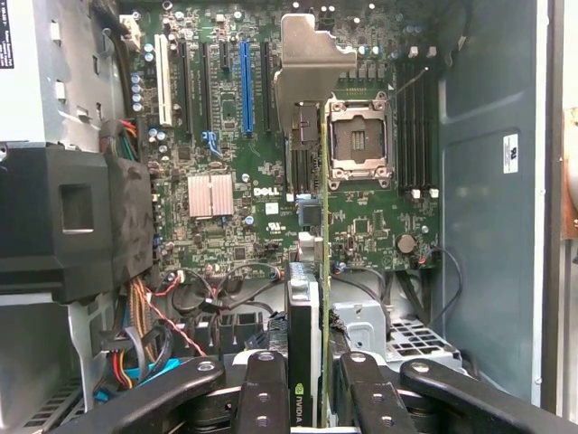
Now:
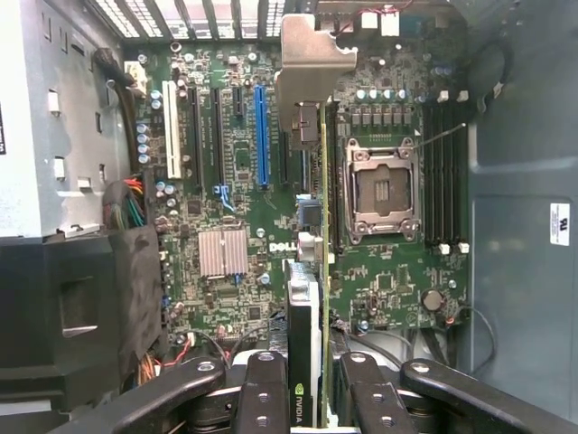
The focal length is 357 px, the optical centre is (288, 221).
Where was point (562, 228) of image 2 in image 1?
[512, 157]
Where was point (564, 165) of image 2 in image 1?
[513, 99]
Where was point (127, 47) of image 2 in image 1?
[122, 4]
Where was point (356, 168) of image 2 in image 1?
[333, 118]
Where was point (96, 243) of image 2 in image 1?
[92, 157]
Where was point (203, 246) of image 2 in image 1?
[192, 189]
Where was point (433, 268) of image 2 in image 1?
[406, 213]
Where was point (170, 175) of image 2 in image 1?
[161, 122]
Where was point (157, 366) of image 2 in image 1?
[148, 294]
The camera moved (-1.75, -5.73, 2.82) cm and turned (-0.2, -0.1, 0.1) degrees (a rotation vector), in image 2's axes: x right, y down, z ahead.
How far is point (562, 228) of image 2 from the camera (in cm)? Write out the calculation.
Match in image 1: (512, 157)
Lens distortion: small
Corrected for the turn = (512, 157) rotated by (0.2, 0.1, -0.1) degrees = (513, 155)
Shift in y = 155 - 228 = -73 px
Pixels from centre = 155 - 221 = -66 px
Depth = (focal length * move down - pixels from centre * move ahead) / shift = (357 * (-5.73) - (-66) * 2.82) / (-73) = (-2045.61 - (-186.12)) / (-73) = -1859.49 / (-73) = 25.5 cm
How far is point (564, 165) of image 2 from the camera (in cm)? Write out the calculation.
Match in image 1: (513, 99)
Lens distortion: small
Corrected for the turn = (513, 99) rotated by (0.2, 0.1, -0.1) degrees = (514, 97)
Shift in y = 97 - 165 = -68 px
Pixels from centre = 97 - 221 = -124 px
Depth = (focal length * move down - pixels from centre * move ahead) / shift = (357 * (-5.73) - (-124) * 2.82) / (-68) = (-2045.61 - (-349.68)) / (-68) = -1695.93 / (-68) = 24.9 cm
